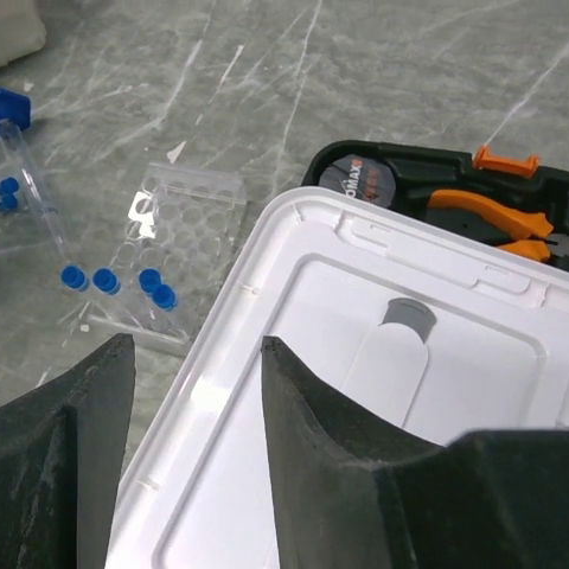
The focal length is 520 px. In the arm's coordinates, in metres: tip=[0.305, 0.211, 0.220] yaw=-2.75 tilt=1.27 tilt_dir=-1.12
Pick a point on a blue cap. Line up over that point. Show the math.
Blue cap: at (107, 281)
Where the gripper would land: (271, 431)
Offset right in the picture ≈ -0.086 m
Offset up in the picture ≈ 0.079 m
Picture right, in the arm's axes = (cos(yaw), sin(yaw)) = (cos(-2.75), sin(-2.75)) = (-0.924, -0.382)
Picture up, in the arm's axes = (-sin(yaw), cos(yaw)) = (0.382, -0.924)
Move = offset right · picture right + offset up · picture up = -0.086 · (-0.924, -0.382) + 0.079 · (0.382, -0.924) = (0.110, -0.040) m
New position = tip + move = (0.305, 0.211) + (0.110, -0.040) = (0.415, 0.171) m
Distance to move = √(0.110² + (-0.040)²) = 0.117 m
Already lined up (within 0.02 m)? 0.117 ≥ 0.02, so no
